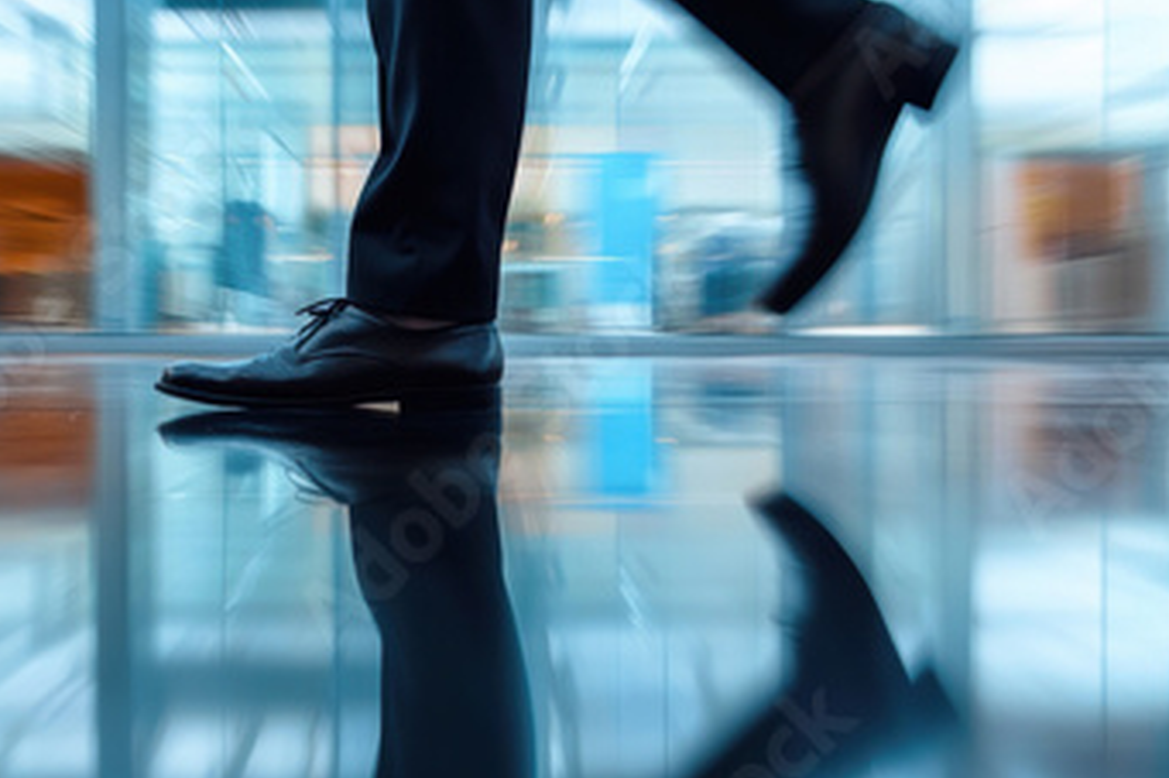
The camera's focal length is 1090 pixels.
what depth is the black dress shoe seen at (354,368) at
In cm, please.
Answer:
Approximately 89.4 cm.
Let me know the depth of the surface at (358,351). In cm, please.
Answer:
Roughly 89.5 cm.
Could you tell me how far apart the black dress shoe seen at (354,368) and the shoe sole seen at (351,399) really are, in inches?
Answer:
Approximately 1.4 in.
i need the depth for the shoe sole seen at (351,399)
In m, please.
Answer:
0.918 m or so.
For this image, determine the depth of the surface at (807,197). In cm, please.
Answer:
About 97.5 cm from the camera.
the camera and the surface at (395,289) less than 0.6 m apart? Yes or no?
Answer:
No.
